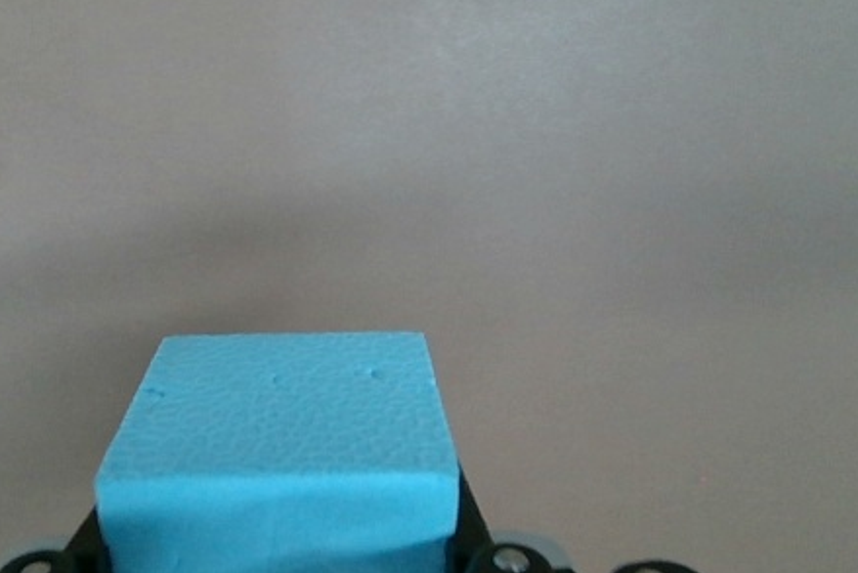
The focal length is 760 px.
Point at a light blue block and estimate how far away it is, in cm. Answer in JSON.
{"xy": [280, 478], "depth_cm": 11.7}
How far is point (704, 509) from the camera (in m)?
0.425
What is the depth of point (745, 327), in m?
0.415
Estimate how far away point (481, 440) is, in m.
0.424
